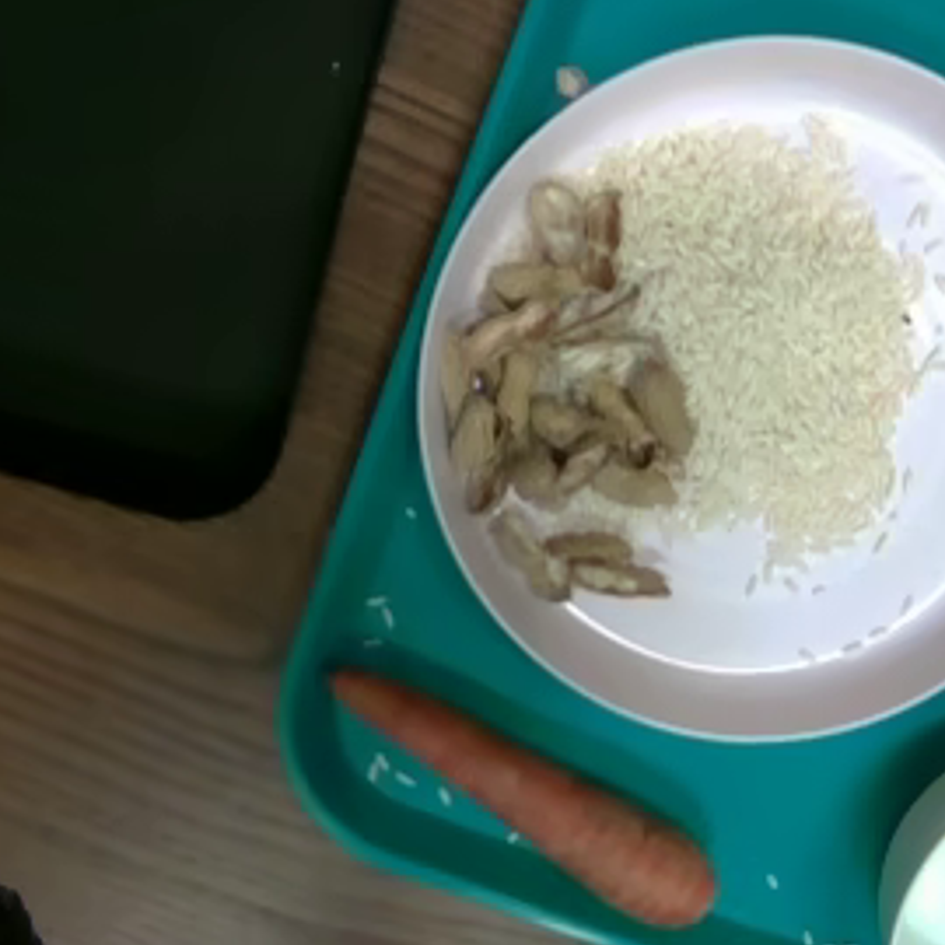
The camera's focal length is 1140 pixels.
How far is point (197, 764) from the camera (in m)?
0.338
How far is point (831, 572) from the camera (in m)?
0.328
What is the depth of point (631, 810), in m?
0.324
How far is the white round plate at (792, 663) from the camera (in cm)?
30.6
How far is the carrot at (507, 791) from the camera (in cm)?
32.6
